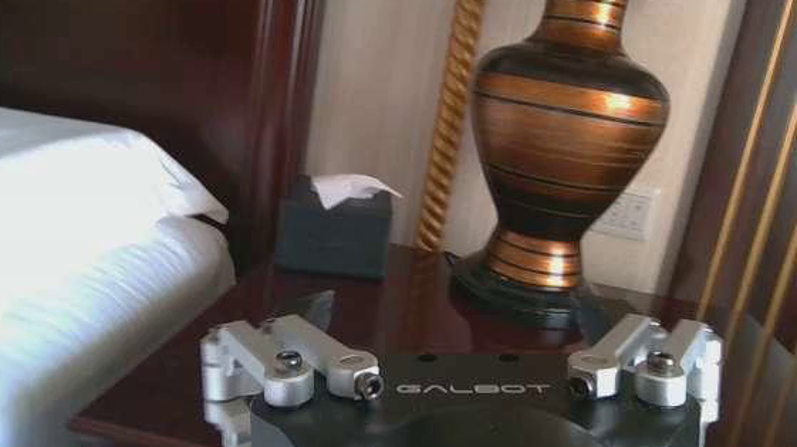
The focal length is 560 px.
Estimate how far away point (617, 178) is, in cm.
57.6
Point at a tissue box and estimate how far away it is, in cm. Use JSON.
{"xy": [343, 240], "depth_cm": 68.5}
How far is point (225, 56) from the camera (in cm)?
84.4
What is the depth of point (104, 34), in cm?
85.0
